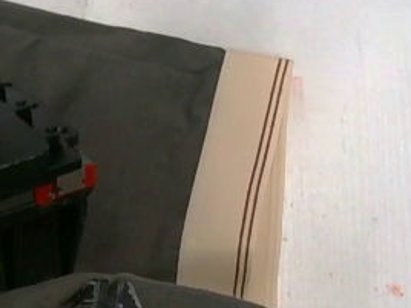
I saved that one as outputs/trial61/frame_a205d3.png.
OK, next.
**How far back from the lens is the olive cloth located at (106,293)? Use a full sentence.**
Seen from the camera, the olive cloth located at (106,293) lies at a depth of 131 mm.

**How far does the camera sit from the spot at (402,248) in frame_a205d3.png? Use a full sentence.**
The image puts the spot at (402,248) in frame_a205d3.png at a depth of 314 mm.

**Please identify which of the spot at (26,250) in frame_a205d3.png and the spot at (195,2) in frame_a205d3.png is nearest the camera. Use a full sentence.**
Measured from the camera, the closer of the spot at (26,250) in frame_a205d3.png and the spot at (195,2) in frame_a205d3.png is the spot at (26,250) in frame_a205d3.png.

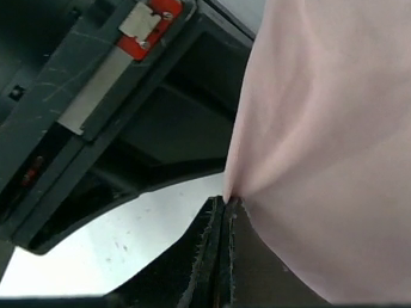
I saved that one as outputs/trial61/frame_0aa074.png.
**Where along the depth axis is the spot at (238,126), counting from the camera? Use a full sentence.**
The distance from the camera to the spot at (238,126) is 157 mm.

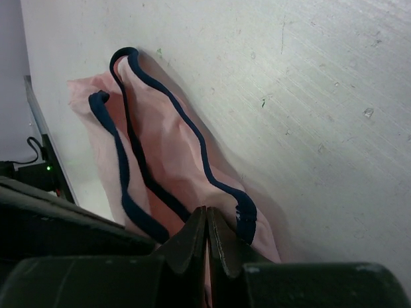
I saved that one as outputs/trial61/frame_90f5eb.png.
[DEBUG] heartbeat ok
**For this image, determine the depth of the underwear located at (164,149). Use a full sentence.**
Measured from the camera, the underwear located at (164,149) is 161 mm away.

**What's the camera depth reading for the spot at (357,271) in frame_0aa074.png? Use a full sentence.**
The spot at (357,271) in frame_0aa074.png is at a depth of 166 mm.

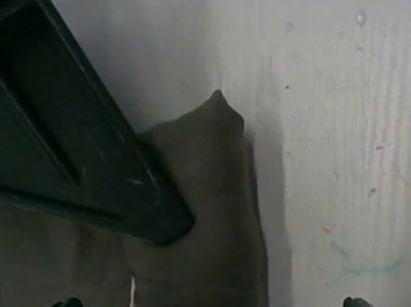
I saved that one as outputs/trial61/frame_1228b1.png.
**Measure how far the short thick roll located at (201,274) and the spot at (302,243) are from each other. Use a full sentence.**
As the crow flies, the short thick roll located at (201,274) to the spot at (302,243) is 39 mm.

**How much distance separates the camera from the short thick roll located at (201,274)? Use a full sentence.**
The short thick roll located at (201,274) has a depth from the camera of 172 mm.

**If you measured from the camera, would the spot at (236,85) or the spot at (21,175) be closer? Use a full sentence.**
Between the spot at (236,85) and the spot at (21,175), the one closer to the camera is the spot at (21,175).

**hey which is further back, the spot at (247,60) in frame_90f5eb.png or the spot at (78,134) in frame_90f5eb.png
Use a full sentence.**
Depth comparison of the spot at (247,60) in frame_90f5eb.png and the spot at (78,134) in frame_90f5eb.png: the farther is the spot at (78,134) in frame_90f5eb.png.

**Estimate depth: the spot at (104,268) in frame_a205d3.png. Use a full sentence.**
Seen from the camera, the spot at (104,268) in frame_a205d3.png lies at a depth of 278 mm.

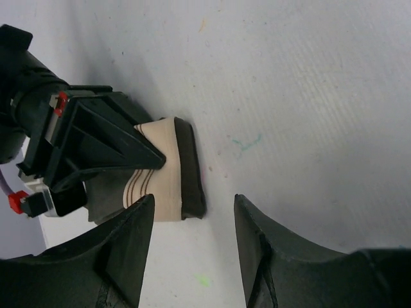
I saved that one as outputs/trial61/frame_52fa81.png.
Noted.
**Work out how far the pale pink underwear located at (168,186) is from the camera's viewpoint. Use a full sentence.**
As far as I can tell, the pale pink underwear located at (168,186) is 186 mm from the camera.

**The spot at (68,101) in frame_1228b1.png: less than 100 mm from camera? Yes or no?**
No

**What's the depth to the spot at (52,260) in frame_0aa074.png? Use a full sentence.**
The camera is separated from the spot at (52,260) in frame_0aa074.png by 340 mm.

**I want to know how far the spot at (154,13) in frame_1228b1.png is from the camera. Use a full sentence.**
The spot at (154,13) in frame_1228b1.png sits 227 mm from the camera.

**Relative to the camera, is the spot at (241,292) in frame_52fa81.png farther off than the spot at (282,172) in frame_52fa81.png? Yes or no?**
Yes

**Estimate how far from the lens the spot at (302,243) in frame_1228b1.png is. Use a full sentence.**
The image puts the spot at (302,243) in frame_1228b1.png at a depth of 189 mm.

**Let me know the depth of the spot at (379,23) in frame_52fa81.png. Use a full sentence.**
The estimated depth of the spot at (379,23) in frame_52fa81.png from the camera is 118 mm.

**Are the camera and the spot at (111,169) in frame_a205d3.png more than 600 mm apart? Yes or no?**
No

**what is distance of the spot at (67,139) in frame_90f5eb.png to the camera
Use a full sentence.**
The spot at (67,139) in frame_90f5eb.png lies at roughly 434 mm from the camera.

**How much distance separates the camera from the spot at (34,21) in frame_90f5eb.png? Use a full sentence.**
Relative to the camera, the spot at (34,21) in frame_90f5eb.png sits at a depth of 452 mm.

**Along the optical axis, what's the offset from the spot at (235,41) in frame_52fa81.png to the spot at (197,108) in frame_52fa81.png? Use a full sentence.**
The difference in camera distance, the spot at (197,108) in frame_52fa81.png minus the spot at (235,41) in frame_52fa81.png, is 30 mm.

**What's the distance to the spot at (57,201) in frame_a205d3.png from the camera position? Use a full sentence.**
Along the camera's viewing axis, the spot at (57,201) in frame_a205d3.png is 170 mm out.

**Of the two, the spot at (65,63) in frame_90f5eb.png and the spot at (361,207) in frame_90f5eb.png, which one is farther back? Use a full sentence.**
Checking the spot at (65,63) in frame_90f5eb.png against the spot at (361,207) in frame_90f5eb.png, the farther from the camera turns out to be the spot at (65,63) in frame_90f5eb.png.

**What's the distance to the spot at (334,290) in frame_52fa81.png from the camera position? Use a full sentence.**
The distance from the camera to the spot at (334,290) in frame_52fa81.png comes out to 43 mm.

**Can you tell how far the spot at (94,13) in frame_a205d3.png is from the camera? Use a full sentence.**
The spot at (94,13) in frame_a205d3.png lies at roughly 313 mm from the camera.

